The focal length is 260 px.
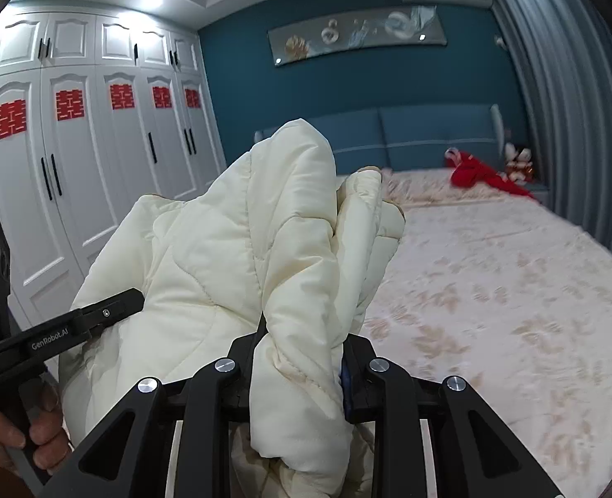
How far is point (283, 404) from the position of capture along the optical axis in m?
0.065

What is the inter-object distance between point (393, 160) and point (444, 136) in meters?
0.428

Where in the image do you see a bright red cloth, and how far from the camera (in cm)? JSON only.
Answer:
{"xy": [481, 175], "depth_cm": 123.5}

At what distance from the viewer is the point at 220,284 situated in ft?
0.452

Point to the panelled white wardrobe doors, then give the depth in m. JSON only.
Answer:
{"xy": [91, 161], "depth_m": 0.938}

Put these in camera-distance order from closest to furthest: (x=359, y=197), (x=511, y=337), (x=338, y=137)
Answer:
(x=359, y=197) < (x=511, y=337) < (x=338, y=137)

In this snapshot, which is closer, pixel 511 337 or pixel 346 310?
pixel 346 310

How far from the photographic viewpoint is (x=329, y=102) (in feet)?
5.682

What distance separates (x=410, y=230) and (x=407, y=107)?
1.126 metres

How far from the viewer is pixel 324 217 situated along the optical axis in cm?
11.4

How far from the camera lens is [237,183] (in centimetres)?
16.1

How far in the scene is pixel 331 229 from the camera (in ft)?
0.373

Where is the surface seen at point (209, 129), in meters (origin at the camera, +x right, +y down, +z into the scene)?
(-0.840, -1.060, 1.983)

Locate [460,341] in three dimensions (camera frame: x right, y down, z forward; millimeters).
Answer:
(319, 188, 435)

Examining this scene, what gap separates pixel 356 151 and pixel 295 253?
1.776 meters

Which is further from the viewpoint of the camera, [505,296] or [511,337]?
[505,296]

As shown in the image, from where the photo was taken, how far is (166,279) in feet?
0.498

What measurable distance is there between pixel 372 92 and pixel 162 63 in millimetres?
1625

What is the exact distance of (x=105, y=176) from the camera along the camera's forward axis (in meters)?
1.040
